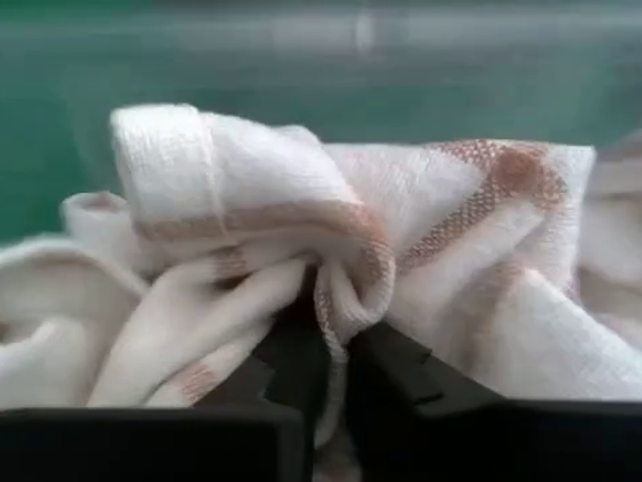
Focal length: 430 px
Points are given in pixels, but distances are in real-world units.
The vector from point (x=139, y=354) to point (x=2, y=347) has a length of 31 millimeters.
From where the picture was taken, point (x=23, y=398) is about 82 millimeters away.
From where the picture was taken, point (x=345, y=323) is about 85 millimeters away.
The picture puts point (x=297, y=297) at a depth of 91 millimeters.
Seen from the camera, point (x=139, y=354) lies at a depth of 79 millimeters.
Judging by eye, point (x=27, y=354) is 83 millimeters from the camera.
